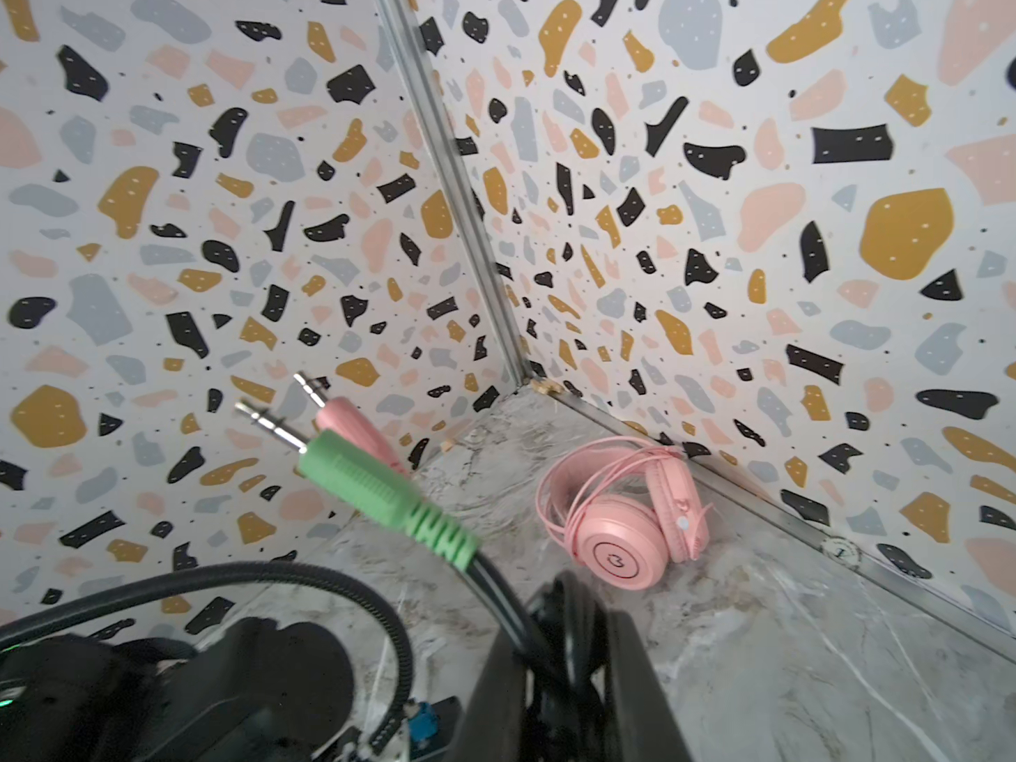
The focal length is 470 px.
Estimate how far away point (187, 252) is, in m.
0.55
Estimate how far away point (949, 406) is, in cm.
37.4
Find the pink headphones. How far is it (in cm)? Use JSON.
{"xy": [616, 537], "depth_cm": 47.6}
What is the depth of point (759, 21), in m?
0.33
